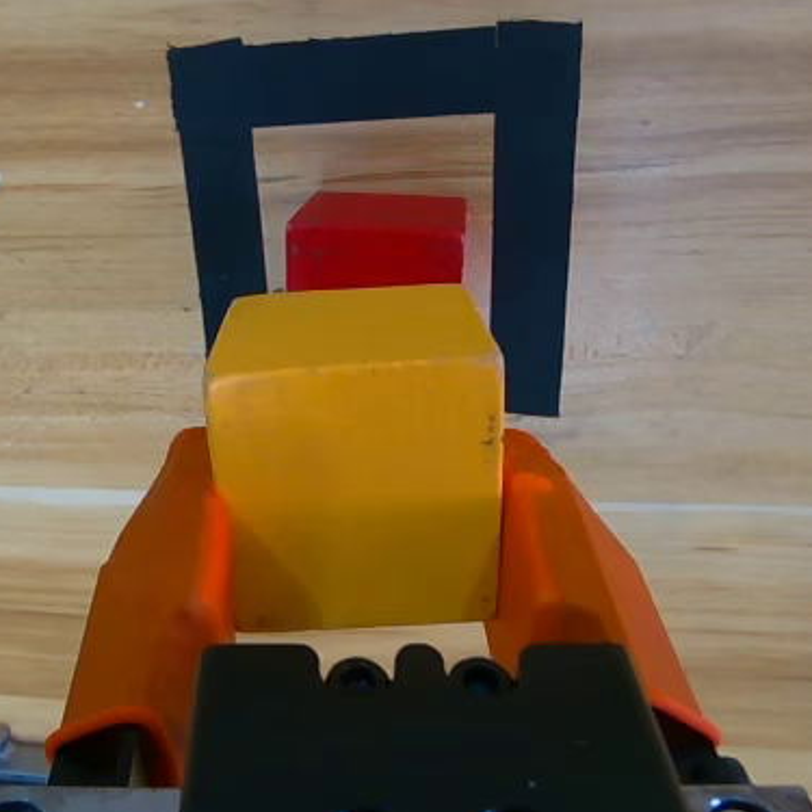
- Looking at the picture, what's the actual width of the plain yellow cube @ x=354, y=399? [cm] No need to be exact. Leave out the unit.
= 4
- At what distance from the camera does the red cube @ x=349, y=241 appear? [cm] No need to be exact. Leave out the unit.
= 19
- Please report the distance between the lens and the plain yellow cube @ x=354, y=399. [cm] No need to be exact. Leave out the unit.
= 11
